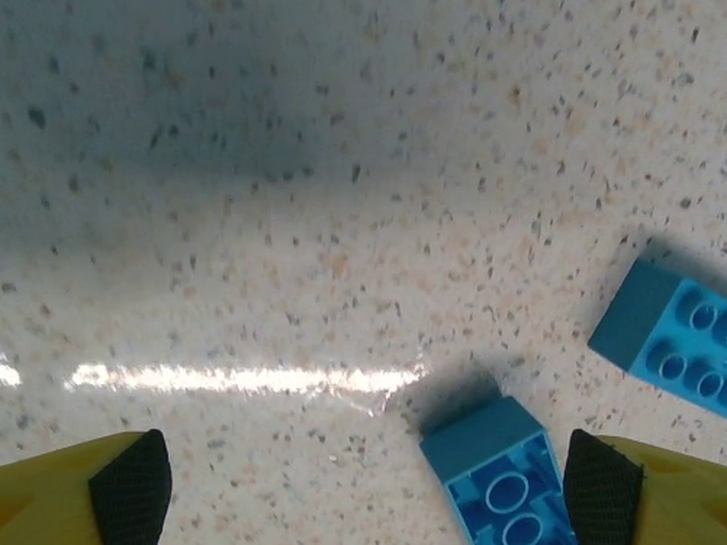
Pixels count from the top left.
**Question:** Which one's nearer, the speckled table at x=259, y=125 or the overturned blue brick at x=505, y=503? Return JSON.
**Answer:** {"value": "speckled table"}

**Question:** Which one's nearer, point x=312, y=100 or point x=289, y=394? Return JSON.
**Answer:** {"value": "point x=312, y=100"}

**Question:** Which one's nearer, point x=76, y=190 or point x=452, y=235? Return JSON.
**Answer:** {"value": "point x=76, y=190"}

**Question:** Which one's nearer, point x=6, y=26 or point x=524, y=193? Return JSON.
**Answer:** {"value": "point x=6, y=26"}

